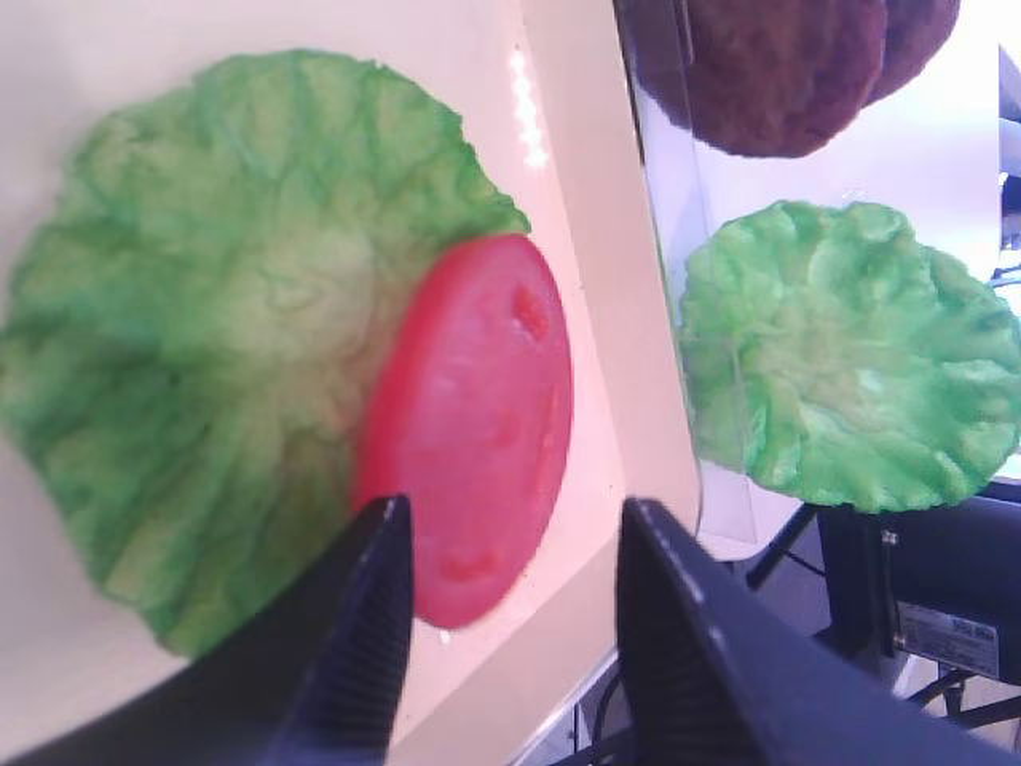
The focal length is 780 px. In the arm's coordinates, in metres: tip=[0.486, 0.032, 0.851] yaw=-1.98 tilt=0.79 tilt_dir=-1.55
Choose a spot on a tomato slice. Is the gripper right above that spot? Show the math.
Tomato slice: at (471, 422)
Spot straight below the gripper: (396, 489)
Offset right in the image ≈ 0.018 m
Offset up in the image ≈ 0.010 m
Image right, in the arm's axes = (cos(yaw), sin(yaw)) = (cos(-1.98), sin(-1.98)) = (-0.398, -0.917)
Image up, in the arm's axes = (-sin(yaw), cos(yaw)) = (0.917, -0.398)
Move = offset right × image right + offset up × image up = 0.018 × (-0.398, -0.917) + 0.010 × (0.917, -0.398) = (0.002, -0.020) m
Target = tip + move = (0.486, 0.032) + (0.002, -0.020) = (0.488, 0.012) m
Distance to move = √(0.002² + (-0.020)²) = 0.02010 m
Lined up (within 0.02 m)? 0.02010 ≥ 0.02, so no
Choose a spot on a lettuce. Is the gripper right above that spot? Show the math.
Lettuce: at (209, 319)
Spot straight below the gripper: (396, 489)
Offset right in the image ≈ -0.026 m
Offset up in the image ≈ 0.031 m
Image right, in the arm's axes = (cos(yaw), sin(yaw)) = (cos(-1.98), sin(-1.98)) = (-0.398, -0.917)
Image up, in the arm's axes = (-sin(yaw), cos(yaw)) = (0.917, -0.398)
Move = offset right × image right + offset up × image up = -0.026 × (-0.398, -0.917) + 0.031 × (0.917, -0.398) = (0.039, 0.012) m
Target = tip + move = (0.486, 0.032) + (0.039, 0.012) = (0.525, 0.044) m
Distance to move = √(0.039² + 0.012²) = 0.041 m
Lined up (within 0.02 m)? 0.041 ≥ 0.02, so no
